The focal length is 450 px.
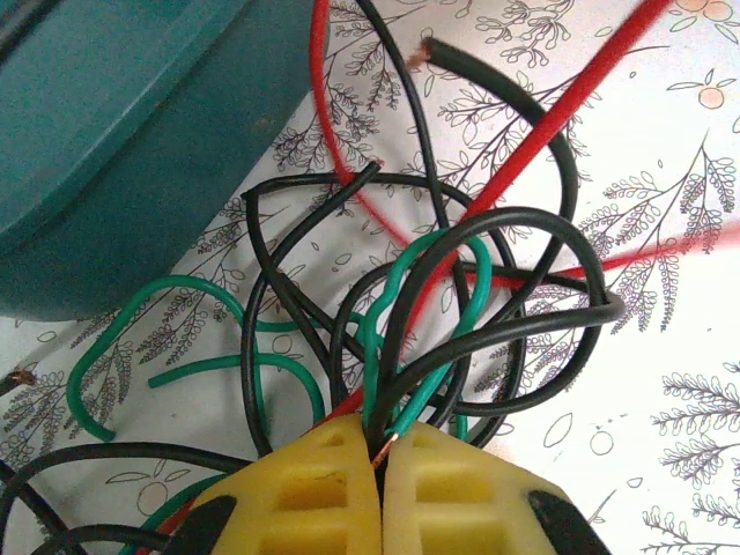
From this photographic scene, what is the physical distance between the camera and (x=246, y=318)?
118 mm

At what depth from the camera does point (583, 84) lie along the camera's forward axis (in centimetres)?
6.6

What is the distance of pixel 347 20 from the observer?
16.2cm

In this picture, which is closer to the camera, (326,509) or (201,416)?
(326,509)

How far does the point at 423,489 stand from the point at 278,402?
0.203 ft

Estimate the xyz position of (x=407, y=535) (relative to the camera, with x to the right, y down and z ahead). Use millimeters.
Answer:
(4, 32, 55)

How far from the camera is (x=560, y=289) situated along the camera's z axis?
0.425 feet

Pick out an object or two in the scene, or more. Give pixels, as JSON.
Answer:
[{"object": "green cable", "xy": [482, 285]}, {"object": "black cable", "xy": [563, 221]}]

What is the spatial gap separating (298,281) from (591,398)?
88 mm

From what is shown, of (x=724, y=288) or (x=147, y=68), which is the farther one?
(x=724, y=288)

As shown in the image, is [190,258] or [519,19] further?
[519,19]

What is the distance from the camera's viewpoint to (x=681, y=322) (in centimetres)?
12.5

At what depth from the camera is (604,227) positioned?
0.442 ft

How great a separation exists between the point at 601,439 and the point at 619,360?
22 mm

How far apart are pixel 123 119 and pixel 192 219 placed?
0.05 meters

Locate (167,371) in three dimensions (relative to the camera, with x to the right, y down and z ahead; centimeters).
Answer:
(-5.9, 2.7, 12.8)

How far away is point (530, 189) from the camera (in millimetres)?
139

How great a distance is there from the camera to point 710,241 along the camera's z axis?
0.432 ft
